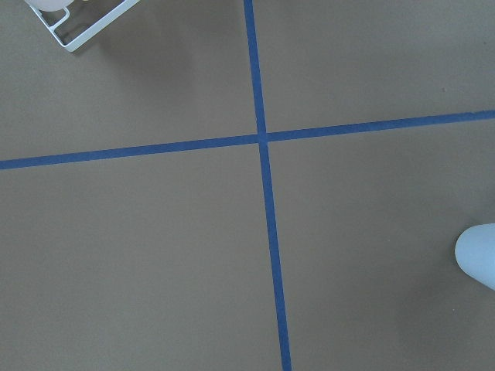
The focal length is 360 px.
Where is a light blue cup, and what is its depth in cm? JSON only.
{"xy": [479, 253], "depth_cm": 34.2}
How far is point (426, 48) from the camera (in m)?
0.399
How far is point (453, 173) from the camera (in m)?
0.395
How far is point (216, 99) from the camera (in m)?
0.401
